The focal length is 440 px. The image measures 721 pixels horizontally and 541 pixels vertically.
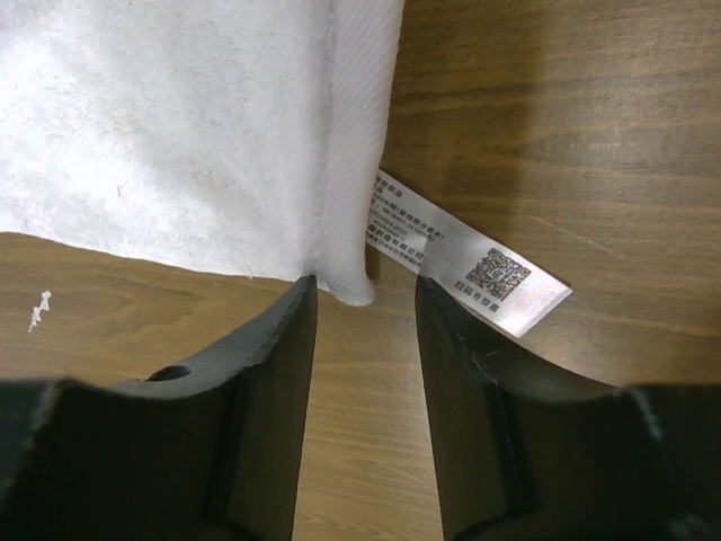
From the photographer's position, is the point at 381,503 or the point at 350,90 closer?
the point at 350,90

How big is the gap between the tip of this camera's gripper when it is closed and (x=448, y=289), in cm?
3.6

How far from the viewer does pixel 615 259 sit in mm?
142

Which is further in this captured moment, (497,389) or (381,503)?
(381,503)

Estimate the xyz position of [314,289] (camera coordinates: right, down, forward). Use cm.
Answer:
(-1.8, 1.1, 16.0)

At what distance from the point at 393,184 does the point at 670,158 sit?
81mm

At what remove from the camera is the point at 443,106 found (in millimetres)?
133

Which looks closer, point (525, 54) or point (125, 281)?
point (525, 54)

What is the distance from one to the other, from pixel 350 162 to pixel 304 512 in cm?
23.0

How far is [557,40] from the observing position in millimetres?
118

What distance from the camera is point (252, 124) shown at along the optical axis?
0.460 ft

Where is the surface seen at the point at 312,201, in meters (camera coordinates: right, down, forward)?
(-0.017, -0.019, 0.147)

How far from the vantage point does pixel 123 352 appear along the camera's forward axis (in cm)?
23.5

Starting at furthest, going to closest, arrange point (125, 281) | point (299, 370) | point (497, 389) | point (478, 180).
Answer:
1. point (125, 281)
2. point (478, 180)
3. point (299, 370)
4. point (497, 389)

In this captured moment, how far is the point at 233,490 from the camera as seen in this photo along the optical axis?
0.065 meters

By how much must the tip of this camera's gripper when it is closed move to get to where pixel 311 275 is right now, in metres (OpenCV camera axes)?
(-0.019, -0.011, 0.017)

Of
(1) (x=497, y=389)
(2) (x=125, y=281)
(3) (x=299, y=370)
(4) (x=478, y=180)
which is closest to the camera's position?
(1) (x=497, y=389)

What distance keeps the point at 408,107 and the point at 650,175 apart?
7.4cm

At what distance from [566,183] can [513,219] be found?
19 mm

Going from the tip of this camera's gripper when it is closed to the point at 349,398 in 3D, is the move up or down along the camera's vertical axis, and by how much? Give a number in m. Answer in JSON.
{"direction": "down", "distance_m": 0.049}

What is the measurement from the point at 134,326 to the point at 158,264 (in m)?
0.048

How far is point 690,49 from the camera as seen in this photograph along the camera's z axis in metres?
0.111

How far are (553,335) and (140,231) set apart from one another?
16.6cm

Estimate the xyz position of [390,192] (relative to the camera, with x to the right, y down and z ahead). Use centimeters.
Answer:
(0.9, -2.3, 15.1)

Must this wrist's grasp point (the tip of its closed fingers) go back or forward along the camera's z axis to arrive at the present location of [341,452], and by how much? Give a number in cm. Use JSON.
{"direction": "forward", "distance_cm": 7.8}

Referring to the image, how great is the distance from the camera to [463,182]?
0.142 meters

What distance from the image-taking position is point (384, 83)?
12.3cm
